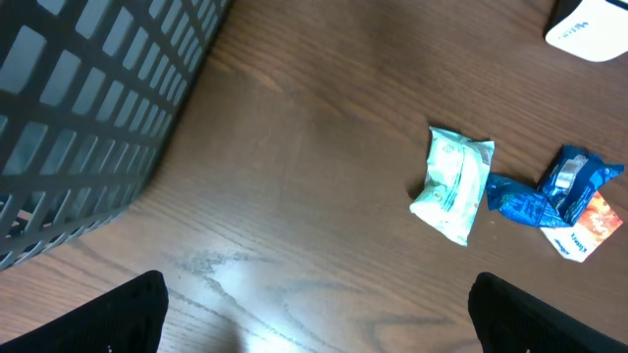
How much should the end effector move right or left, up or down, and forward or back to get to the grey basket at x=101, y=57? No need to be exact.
0.12 m left; 0.05 m up; 0.12 m forward
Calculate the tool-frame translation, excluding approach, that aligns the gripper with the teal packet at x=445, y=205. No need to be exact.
0.14 m right; 0.11 m down
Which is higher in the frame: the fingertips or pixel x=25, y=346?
the fingertips
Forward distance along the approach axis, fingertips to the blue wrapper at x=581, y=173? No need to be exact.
0.25 m
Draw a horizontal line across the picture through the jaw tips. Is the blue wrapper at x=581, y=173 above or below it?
above
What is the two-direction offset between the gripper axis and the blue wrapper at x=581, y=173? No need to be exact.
0.30 m right; 0.08 m down
